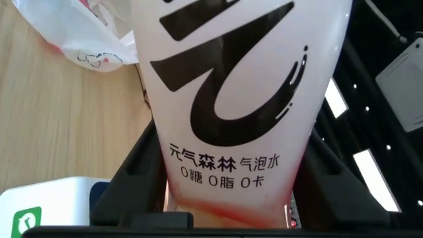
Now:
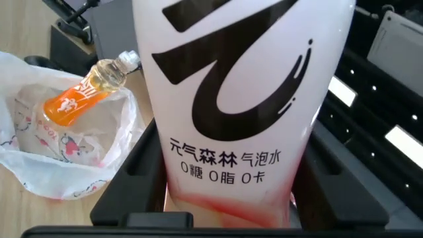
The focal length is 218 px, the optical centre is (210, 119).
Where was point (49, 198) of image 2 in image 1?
[46, 37]
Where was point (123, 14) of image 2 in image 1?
out of view
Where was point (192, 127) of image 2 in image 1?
moved
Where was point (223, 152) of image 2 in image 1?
moved
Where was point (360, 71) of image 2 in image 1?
[363, 88]
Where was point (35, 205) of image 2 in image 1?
[22, 36]
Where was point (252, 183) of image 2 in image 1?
moved
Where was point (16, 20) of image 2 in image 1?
out of view
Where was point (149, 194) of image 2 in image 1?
on the gripper
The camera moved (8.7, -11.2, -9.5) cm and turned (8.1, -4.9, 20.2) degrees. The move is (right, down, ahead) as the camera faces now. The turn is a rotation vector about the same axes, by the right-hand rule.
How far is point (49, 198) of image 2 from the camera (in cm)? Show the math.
In image 1: (46, 37)
Lens distortion: small
With the camera's turn undone = (46, 37) rotated by (-8.1, 4.9, -20.2) degrees = (65, 126)
Parallax in y = 126 − 198 = -72 px
Pixels from centre = 126 − 119 = 7 px
Depth = (focal length × move down − pixels from centre × move ahead) ÷ parallax = (218 × (-11.2) − 7 × (-9.5)) ÷ (-72) = (-2441.6 − (-66.5)) ÷ (-72) = -2375.1 ÷ (-72) = 33.0 cm
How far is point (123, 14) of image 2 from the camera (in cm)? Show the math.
In image 1: out of view, so can't triangulate
Estimated depth ≈ 80.1 cm
